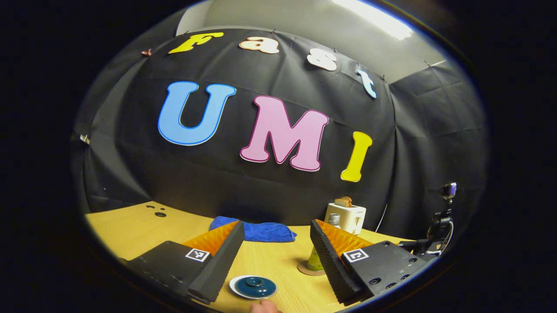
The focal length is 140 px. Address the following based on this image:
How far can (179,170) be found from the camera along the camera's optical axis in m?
0.488

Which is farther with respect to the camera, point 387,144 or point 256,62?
point 387,144

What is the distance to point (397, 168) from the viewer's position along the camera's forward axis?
66.3 centimetres

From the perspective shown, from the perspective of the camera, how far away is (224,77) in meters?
0.511

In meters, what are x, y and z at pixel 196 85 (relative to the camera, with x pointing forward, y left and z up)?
(0.466, 0.371, 0.387)

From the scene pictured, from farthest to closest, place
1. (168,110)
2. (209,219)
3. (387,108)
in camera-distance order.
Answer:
(387,108) > (209,219) > (168,110)

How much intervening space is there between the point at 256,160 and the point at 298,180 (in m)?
0.211

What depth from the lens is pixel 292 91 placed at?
1.941 feet

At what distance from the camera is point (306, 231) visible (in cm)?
57.8

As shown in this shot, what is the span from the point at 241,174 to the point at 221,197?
0.145 metres

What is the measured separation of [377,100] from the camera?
2.224 ft

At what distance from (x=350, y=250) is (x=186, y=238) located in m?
0.477

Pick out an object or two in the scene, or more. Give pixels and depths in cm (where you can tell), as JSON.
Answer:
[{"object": "small stand", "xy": [441, 222]}, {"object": "bottle", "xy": [314, 258], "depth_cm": 24.1}]

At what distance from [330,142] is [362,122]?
0.273m

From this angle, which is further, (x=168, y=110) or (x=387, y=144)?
(x=387, y=144)

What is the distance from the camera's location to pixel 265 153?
1.842ft

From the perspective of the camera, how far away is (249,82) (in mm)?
545

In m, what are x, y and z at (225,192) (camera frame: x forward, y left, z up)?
(0.541, 0.223, -0.152)
